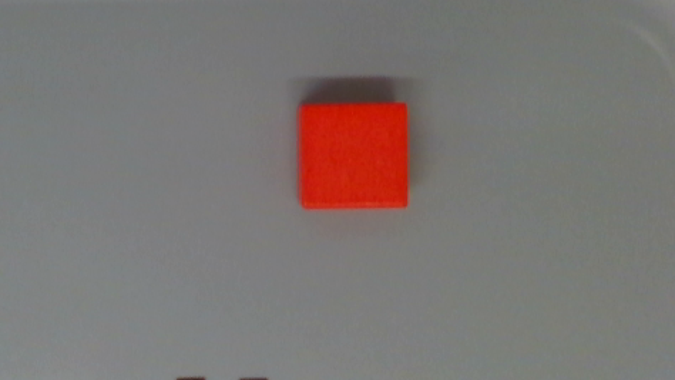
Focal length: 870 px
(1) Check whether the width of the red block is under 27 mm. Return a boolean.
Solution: False
